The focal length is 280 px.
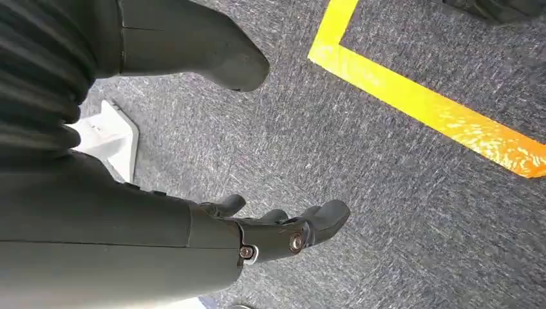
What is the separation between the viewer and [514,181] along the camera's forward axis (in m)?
0.50

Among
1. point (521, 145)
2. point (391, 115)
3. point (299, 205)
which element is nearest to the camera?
point (521, 145)

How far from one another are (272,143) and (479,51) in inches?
19.97

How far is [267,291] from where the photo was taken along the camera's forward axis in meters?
1.00

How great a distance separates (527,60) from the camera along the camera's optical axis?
17.74 inches

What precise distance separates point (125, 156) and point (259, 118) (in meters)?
0.81

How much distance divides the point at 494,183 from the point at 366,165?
24.3 cm

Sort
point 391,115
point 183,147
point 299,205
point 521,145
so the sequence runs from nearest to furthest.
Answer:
point 521,145, point 391,115, point 299,205, point 183,147

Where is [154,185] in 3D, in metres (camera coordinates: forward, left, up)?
(1.287, 0.553, -0.135)

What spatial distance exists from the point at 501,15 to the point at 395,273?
57.3 cm

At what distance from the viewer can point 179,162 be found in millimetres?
1113

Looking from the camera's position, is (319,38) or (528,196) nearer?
(528,196)

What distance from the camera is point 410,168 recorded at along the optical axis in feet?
1.97

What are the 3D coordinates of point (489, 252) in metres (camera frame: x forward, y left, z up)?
(0.552, -0.433, -0.192)

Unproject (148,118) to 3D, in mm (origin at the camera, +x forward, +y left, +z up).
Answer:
(1166, 525, 159)

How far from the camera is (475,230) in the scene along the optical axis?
556 mm

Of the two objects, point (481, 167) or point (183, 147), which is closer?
point (481, 167)

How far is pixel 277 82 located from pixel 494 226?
0.57 metres

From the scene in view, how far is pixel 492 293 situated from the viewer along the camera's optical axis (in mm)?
568

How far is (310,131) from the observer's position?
72.1 centimetres

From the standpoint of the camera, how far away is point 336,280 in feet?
2.61

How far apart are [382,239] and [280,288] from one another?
441mm

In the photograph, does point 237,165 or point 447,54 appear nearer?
point 447,54
